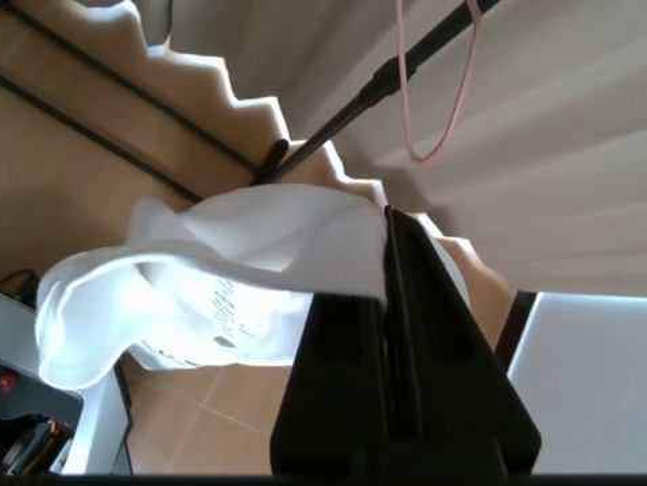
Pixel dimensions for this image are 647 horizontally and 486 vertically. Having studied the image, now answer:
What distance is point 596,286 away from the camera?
4.013 ft

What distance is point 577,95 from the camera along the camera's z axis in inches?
26.58

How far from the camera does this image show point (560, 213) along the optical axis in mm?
984

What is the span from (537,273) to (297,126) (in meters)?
0.871

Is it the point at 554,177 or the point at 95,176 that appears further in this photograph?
the point at 95,176

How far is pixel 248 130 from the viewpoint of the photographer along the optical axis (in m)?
1.277

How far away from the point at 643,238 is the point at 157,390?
1.209 meters

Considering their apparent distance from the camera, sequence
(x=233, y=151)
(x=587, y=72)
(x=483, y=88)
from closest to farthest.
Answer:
(x=587, y=72), (x=483, y=88), (x=233, y=151)

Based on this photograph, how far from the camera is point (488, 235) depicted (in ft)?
4.194

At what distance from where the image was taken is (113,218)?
1130 millimetres

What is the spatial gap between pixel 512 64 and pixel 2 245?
115.2cm

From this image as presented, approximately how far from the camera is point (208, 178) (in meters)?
1.223

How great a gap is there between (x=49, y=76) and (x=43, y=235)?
39.7 cm

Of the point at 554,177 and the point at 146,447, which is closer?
the point at 554,177

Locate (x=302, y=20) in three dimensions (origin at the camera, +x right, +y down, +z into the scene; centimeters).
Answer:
(-4.2, -45.5, 89.3)

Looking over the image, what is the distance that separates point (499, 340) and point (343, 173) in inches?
32.48

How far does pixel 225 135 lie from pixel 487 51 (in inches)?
30.46

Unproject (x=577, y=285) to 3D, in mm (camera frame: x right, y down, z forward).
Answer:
(768, 128, 1276)

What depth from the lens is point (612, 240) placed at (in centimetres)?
97.1

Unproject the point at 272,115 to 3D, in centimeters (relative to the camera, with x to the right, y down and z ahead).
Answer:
(-14.9, -37.9, 130.5)

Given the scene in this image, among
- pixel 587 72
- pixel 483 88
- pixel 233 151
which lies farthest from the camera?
pixel 233 151

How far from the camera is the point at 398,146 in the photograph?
1081 millimetres

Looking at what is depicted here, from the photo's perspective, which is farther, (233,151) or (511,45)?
(233,151)
